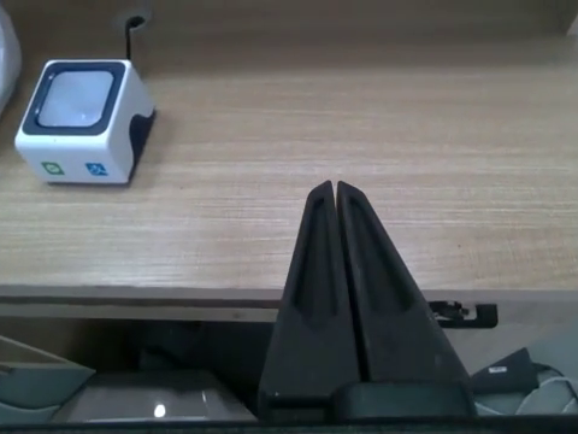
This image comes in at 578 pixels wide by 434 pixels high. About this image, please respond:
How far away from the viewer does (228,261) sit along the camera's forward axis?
0.340 meters

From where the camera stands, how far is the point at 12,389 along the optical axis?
913 mm

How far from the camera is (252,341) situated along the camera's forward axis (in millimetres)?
921

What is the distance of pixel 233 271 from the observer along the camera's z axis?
0.334 metres

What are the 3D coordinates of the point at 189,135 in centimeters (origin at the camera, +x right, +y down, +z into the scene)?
(-10.5, -8.7, 42.2)

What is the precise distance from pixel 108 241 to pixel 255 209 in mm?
133

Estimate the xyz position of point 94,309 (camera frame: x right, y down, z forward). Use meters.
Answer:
(-0.195, 0.092, 0.398)

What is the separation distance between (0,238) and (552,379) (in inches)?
43.47

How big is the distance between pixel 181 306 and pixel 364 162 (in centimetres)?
22.9

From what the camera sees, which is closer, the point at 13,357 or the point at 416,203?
the point at 416,203

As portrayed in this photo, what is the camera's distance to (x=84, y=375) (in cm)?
92.0

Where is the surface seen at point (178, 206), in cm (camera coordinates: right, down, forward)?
(-10.2, -1.0, 37.1)

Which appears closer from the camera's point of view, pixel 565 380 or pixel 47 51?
pixel 47 51

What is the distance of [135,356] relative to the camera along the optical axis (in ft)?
3.021

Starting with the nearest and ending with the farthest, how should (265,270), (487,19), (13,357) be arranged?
(265,270) → (487,19) → (13,357)

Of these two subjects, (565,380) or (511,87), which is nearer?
(511,87)

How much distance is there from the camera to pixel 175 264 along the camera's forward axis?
339 mm

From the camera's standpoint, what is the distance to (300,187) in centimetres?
38.0

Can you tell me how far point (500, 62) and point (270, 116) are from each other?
0.282 metres

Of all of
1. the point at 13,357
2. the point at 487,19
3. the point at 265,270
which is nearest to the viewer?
the point at 265,270

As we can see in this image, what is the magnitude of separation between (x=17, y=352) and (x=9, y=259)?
65.5cm

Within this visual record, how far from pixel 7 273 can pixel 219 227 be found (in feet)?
0.594

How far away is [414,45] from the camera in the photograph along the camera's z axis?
1.606 feet
